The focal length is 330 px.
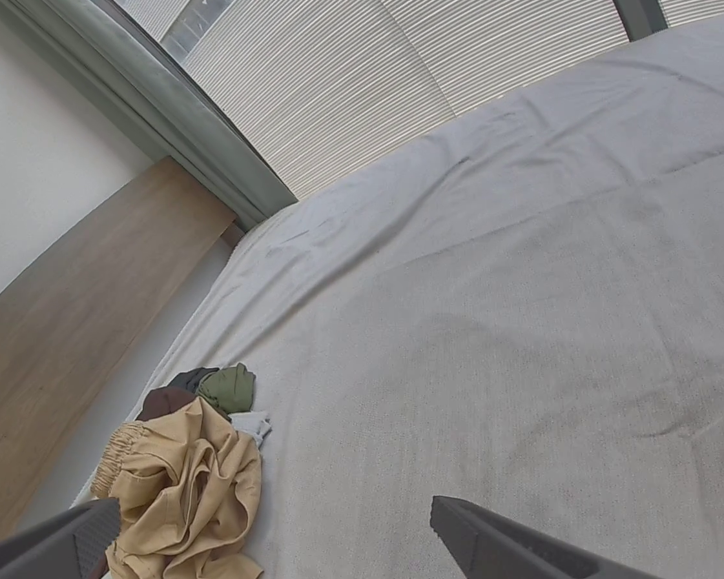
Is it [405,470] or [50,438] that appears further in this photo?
[50,438]

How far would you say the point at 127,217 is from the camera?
0.934 m

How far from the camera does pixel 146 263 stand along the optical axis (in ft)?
3.079

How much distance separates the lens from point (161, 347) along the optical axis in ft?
3.095

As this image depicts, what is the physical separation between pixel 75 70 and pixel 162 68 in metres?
0.425

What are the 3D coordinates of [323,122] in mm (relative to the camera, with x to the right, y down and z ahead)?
(-113, -595, 1146)

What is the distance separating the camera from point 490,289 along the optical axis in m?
0.387

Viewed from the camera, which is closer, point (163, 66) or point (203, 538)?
point (203, 538)

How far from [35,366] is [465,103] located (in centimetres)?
145.8

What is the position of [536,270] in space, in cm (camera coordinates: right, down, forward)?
(19.5, -2.4, 36.9)

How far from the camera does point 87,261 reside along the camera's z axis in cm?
77.7

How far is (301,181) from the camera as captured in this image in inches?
50.98

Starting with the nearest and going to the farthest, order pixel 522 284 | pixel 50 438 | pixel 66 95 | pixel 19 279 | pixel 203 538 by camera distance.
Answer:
pixel 203 538, pixel 522 284, pixel 50 438, pixel 19 279, pixel 66 95

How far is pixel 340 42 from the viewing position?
97.2cm

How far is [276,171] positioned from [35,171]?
890 millimetres

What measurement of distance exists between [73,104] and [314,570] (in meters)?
1.631

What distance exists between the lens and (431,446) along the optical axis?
0.926ft

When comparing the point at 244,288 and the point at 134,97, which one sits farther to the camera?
the point at 134,97

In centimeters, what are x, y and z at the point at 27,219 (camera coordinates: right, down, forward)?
(-99.2, -25.9, 69.7)

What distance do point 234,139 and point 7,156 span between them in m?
0.804

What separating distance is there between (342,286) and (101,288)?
2.438ft

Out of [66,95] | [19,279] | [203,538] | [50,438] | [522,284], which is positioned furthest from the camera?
[66,95]

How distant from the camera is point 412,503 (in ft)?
0.818
